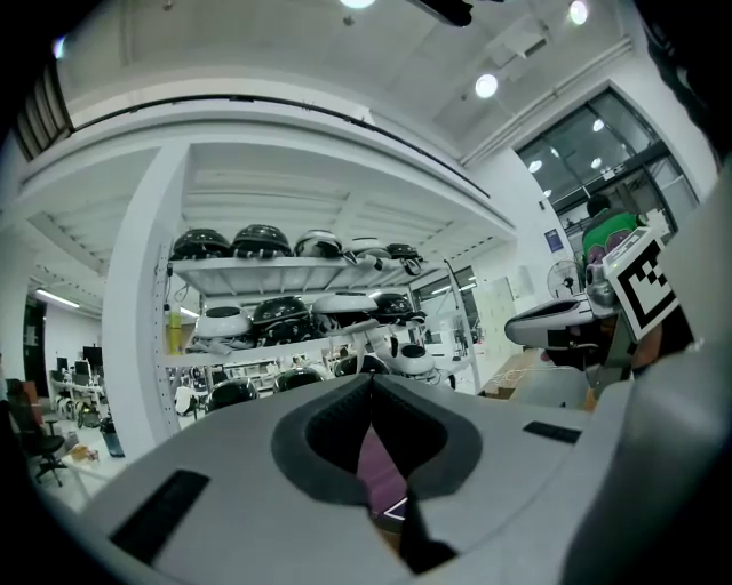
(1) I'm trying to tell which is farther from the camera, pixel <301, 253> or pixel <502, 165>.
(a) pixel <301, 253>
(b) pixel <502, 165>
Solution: b
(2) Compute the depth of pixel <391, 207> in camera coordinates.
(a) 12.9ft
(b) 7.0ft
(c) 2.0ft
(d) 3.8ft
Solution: b
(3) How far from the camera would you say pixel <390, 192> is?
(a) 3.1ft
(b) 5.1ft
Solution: b
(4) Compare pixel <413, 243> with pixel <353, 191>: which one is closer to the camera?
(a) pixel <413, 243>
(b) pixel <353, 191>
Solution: b
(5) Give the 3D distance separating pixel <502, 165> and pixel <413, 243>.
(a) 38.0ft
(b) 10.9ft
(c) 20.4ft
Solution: b
